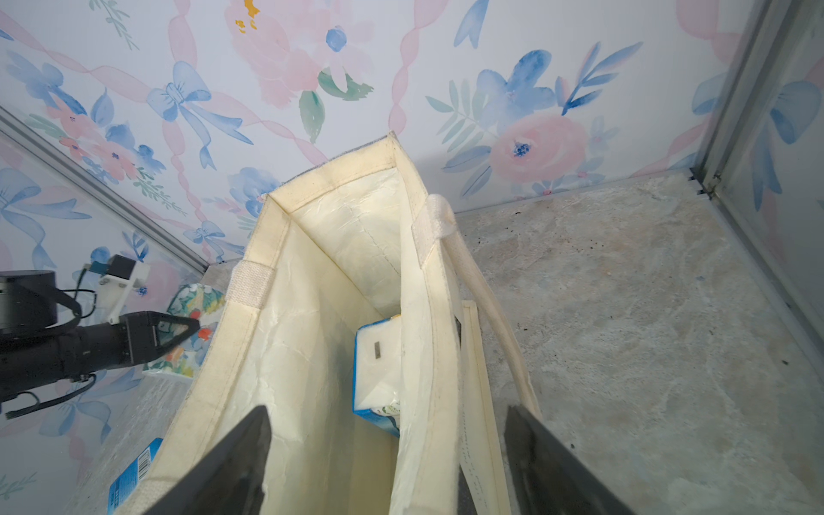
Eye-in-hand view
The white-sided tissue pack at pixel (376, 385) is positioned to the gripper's left.
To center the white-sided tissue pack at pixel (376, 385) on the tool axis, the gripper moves 2 cm to the left and 16 cm down.
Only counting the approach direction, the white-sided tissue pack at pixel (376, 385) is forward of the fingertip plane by 16 cm.
